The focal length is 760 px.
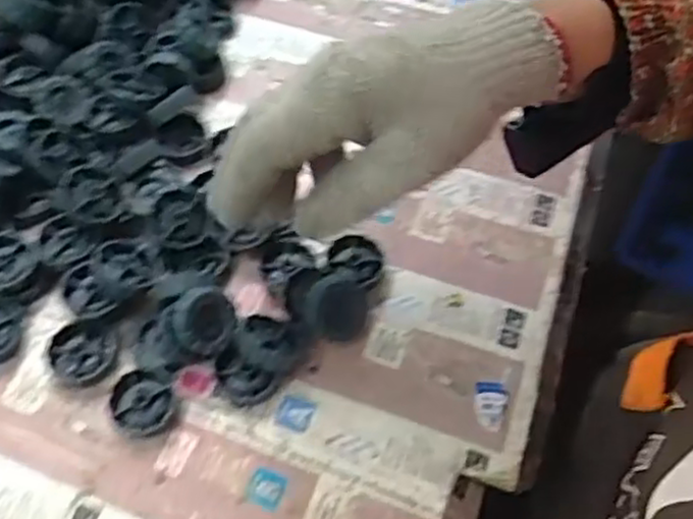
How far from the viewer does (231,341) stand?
0.446m

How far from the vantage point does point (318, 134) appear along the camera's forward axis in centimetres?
35.2

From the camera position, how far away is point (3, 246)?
0.472 m

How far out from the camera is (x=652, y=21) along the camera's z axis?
36.9 centimetres

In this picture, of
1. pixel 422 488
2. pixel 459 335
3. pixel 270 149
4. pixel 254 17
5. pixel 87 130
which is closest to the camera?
pixel 270 149

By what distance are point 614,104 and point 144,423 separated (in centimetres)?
31.8

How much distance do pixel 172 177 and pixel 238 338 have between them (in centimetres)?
13.0

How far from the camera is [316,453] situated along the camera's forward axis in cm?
43.5

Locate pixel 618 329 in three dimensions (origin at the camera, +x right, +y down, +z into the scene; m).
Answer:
(0.205, 0.052, 0.578)

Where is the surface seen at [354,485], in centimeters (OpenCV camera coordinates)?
(0.4, 12.4, 42.6)

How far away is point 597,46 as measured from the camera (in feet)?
1.200

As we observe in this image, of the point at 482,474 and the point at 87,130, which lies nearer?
the point at 482,474

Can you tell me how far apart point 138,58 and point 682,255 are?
39.80 inches

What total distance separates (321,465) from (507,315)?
0.488 ft

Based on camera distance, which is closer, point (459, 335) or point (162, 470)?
point (162, 470)

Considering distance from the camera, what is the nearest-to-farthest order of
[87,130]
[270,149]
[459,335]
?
[270,149] → [459,335] → [87,130]

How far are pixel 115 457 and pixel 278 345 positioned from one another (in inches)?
4.31

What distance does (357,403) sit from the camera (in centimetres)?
45.2

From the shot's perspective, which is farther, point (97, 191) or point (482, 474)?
point (97, 191)

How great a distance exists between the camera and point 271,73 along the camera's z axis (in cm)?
57.7

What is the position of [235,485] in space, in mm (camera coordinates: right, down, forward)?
(-61, 125, 426)

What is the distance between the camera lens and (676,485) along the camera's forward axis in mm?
361

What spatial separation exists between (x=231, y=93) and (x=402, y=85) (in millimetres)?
260
